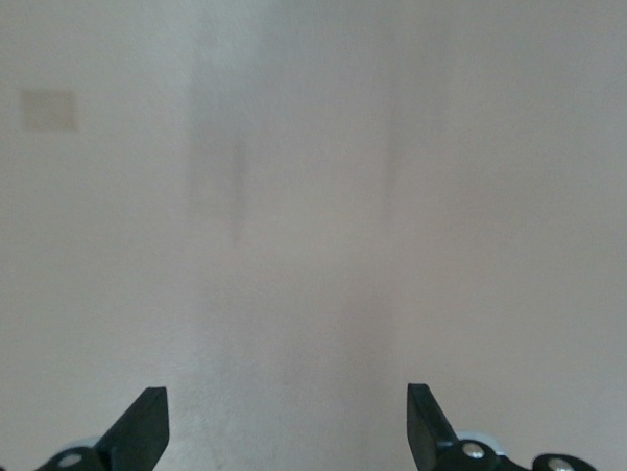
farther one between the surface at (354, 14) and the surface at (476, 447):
surface at (354, 14)
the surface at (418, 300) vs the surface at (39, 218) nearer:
surface at (39, 218)
